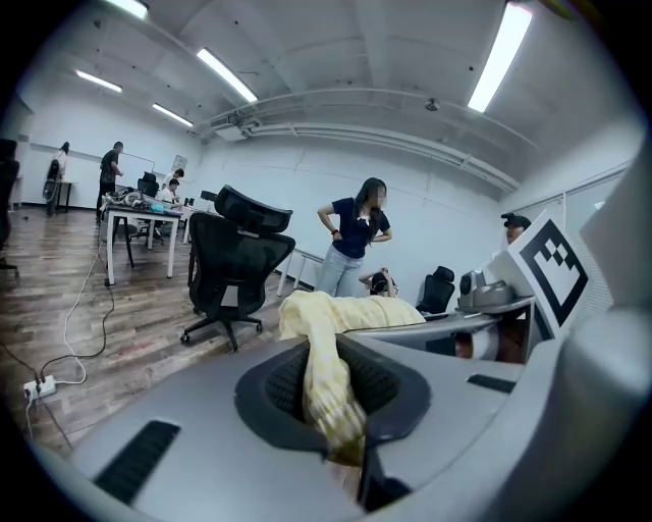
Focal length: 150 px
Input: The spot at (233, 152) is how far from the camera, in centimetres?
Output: The depth is 327.9cm.
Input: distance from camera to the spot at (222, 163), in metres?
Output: 3.410m.
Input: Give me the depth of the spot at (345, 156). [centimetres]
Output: Looks like 244.3cm.
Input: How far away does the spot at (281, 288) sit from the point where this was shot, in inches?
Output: 81.1in from the camera.
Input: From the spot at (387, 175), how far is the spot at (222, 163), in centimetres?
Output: 428.4cm
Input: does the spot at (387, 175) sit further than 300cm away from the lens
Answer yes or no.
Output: no
